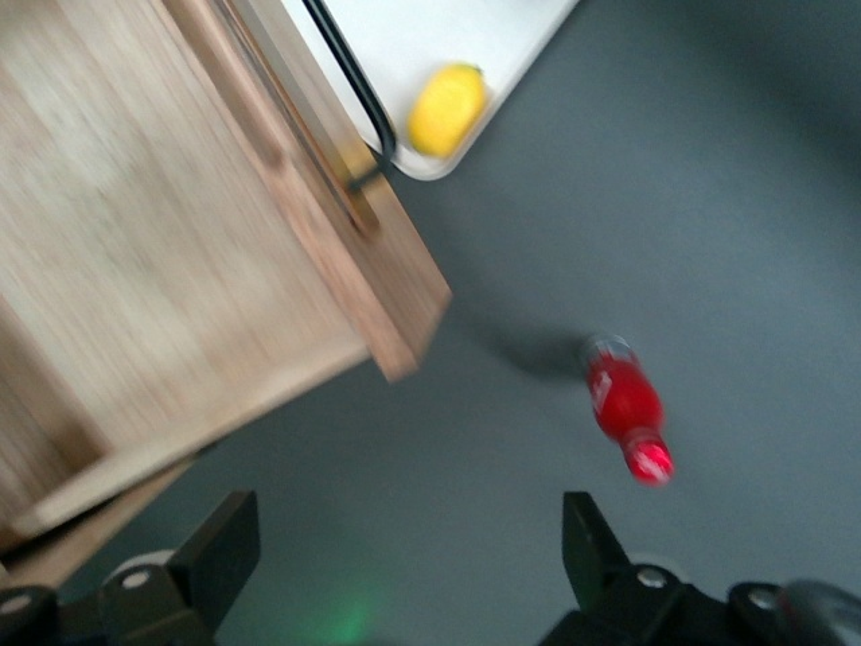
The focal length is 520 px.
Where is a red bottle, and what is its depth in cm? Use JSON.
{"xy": [627, 403], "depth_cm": 39.6}
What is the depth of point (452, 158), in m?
0.469
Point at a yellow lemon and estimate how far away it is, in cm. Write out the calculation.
Position in the image: (445, 108)
Endpoints: (420, 153), (474, 66)
Apparent size = √((474 − 420)² + (153 − 66)²) = 102 px
Actual size ≈ 8.1 cm
Depth = focal length × actual size / apparent size = 520 × 8.1 / 102 = 41.3 cm
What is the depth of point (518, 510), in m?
0.582
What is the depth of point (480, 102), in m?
0.427
